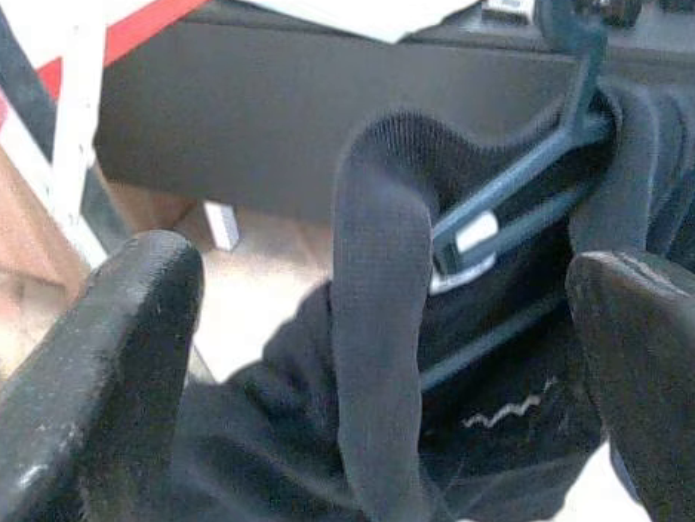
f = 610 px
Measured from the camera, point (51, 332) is 70 mm away.
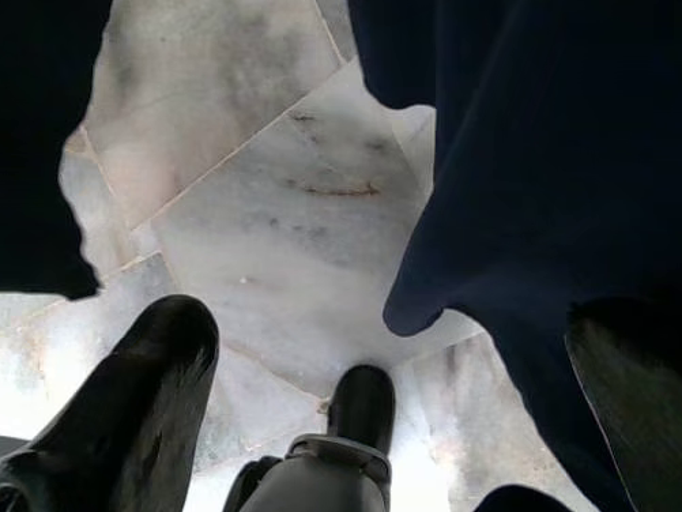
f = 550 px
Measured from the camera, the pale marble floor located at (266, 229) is 638 mm away.
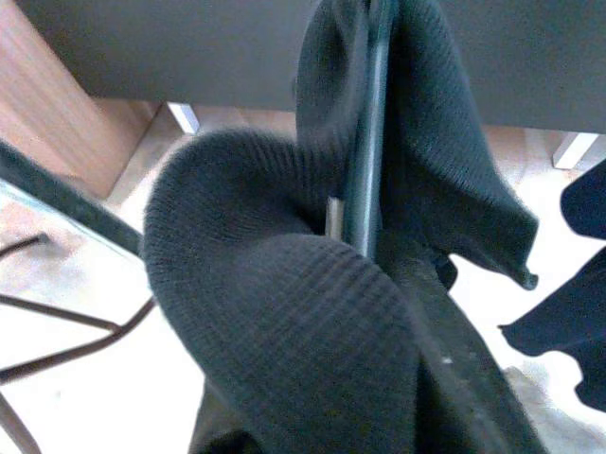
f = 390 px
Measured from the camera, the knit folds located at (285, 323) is 60 mm away.
